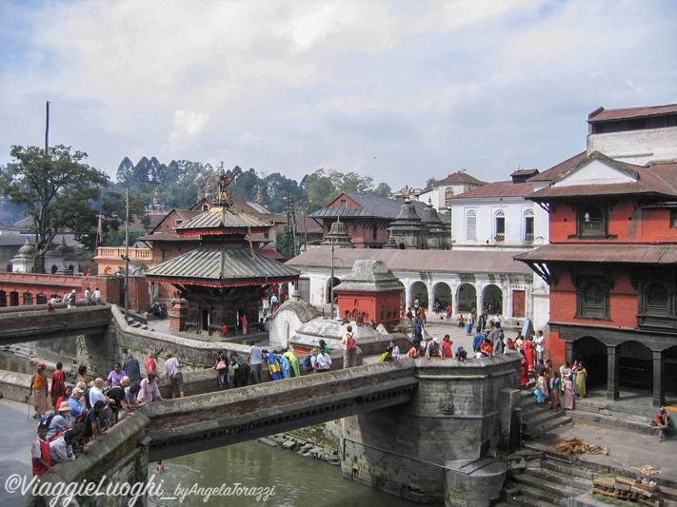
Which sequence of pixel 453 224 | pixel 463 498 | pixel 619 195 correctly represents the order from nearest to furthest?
pixel 463 498 → pixel 619 195 → pixel 453 224

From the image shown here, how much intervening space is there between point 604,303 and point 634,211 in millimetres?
3261

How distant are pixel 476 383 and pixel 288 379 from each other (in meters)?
6.08

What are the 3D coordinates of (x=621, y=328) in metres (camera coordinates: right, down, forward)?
(9.34, 2.48, 20.25)

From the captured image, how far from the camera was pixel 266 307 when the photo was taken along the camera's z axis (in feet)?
117

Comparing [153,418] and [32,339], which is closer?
[153,418]

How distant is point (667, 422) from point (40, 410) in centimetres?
1671

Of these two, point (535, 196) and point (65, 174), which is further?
point (65, 174)

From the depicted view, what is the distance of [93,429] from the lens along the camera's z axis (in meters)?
9.84

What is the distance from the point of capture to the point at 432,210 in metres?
56.0

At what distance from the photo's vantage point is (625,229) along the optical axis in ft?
67.9

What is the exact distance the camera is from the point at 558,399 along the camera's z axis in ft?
66.2

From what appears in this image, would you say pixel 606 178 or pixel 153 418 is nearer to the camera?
pixel 153 418

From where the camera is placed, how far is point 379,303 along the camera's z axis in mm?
25562

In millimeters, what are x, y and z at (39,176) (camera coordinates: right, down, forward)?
(-23515, -6066, 48219)

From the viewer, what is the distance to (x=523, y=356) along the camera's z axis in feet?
64.1

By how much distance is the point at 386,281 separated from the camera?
85.6 feet

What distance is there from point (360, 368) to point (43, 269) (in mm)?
41438

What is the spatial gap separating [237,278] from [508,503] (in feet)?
40.7

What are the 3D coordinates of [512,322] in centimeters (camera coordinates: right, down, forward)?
(899, 359, 3164)

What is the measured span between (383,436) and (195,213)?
35.4 metres

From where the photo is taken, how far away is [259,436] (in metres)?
13.7

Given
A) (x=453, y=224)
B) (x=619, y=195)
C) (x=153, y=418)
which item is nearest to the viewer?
(x=153, y=418)
